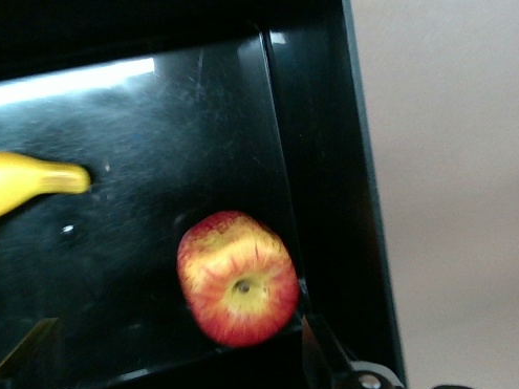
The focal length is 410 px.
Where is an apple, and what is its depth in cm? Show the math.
Position in the image: (239, 282)
Opposite edges: (207, 217), (267, 338)
Size in the image = sqrt((267 - 207)**2 + (338 - 217)**2) = 135 px
Real size ~ 7.5 cm
Depth = focal length * real size / size in the image = 410 * 7.5 / 135 = 22.8 cm
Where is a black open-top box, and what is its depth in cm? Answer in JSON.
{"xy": [194, 79], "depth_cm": 26.1}
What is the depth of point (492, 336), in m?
0.320
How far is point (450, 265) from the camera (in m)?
0.307
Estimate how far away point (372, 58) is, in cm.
27.9
